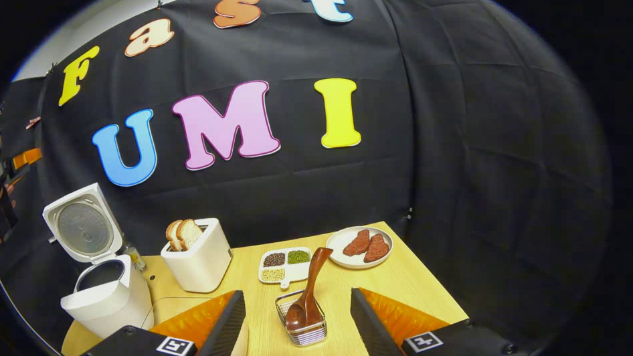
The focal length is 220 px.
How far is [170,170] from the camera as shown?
67.7cm

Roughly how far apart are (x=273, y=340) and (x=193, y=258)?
0.297 m

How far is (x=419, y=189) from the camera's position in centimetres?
89.5

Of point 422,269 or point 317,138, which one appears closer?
point 422,269

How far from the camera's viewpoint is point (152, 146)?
0.634m

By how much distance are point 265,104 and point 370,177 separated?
0.520 m

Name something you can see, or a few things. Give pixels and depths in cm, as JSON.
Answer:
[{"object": "wooden spoon", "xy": [306, 291], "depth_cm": 32.7}, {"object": "chopstick holder", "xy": [305, 333], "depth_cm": 27.2}]

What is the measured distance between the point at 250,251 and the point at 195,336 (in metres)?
0.655

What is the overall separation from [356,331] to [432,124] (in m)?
0.856

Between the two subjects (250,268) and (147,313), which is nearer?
(147,313)

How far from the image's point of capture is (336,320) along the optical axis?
350mm

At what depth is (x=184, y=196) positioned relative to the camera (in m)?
0.712

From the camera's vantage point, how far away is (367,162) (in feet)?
2.781

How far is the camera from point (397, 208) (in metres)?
0.938

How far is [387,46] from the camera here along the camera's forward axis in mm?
762

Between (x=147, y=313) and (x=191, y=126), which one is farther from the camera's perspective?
(x=191, y=126)

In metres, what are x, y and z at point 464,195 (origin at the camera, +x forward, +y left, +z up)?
(0.677, -0.573, -0.058)

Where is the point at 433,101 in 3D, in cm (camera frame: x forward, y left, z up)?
(74.1, -48.8, 36.9)
